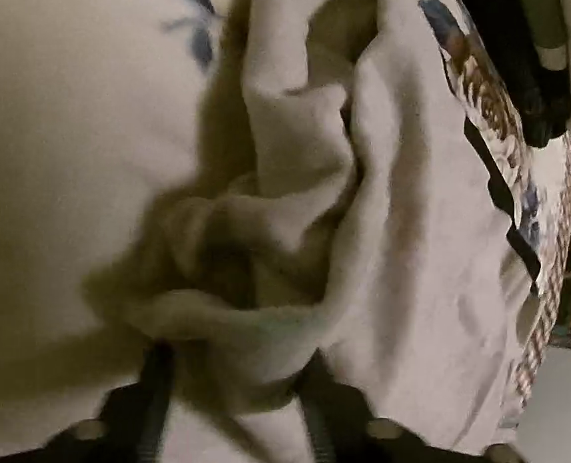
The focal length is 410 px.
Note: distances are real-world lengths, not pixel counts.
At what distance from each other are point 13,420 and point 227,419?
84mm

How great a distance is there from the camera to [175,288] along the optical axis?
13.0 centimetres

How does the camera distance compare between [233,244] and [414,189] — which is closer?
[233,244]

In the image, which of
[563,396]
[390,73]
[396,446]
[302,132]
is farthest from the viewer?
[563,396]

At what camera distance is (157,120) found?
0.127 metres

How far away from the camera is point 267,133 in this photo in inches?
5.04

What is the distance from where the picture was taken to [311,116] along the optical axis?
0.409 ft

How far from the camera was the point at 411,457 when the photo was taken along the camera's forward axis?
70 mm

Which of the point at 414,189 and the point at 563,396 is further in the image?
the point at 563,396

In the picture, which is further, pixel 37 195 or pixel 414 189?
pixel 414 189

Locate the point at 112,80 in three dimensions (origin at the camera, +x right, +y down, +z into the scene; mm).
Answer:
(-54, -49, 115)

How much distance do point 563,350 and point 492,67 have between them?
8.261 feet

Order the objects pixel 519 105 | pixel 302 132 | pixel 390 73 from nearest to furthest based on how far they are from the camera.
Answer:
pixel 302 132, pixel 390 73, pixel 519 105

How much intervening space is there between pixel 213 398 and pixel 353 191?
0.092 meters

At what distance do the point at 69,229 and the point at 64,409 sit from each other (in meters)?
0.060

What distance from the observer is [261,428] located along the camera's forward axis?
128mm

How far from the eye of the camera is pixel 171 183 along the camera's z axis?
13.2 cm

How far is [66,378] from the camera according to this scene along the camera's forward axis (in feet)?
0.361

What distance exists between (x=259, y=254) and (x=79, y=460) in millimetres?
73

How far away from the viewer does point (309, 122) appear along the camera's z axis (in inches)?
4.90

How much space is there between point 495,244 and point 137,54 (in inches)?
9.69

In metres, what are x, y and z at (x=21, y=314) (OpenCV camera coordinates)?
(-0.077, 0.025, 0.100)

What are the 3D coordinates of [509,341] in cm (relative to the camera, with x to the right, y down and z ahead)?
(17.8, 8.3, 27.8)
